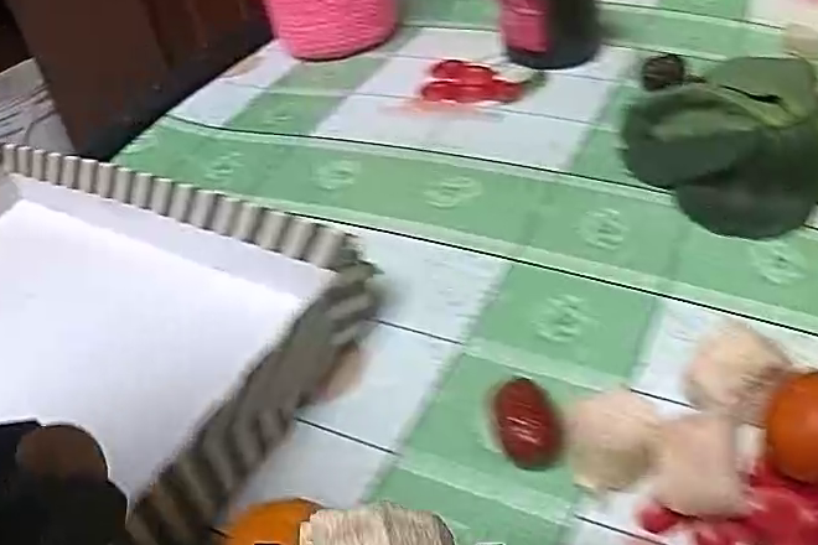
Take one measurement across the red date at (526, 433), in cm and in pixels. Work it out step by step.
Physical size ≈ 2.7 cm
Edge pixels: (526, 378), (526, 470)
Apparent size = 470 − 378 = 92 px
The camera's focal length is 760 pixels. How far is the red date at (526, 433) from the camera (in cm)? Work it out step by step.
Distance = focal length × physical size ÷ apparent size = 760 × 2.7 ÷ 92 = 22.3 cm
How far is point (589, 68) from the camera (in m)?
0.380
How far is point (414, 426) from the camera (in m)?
0.238
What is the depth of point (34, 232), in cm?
34.1
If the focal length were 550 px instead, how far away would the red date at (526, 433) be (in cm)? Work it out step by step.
Distance = focal length × physical size ÷ apparent size = 550 × 2.7 ÷ 92 = 16.1 cm
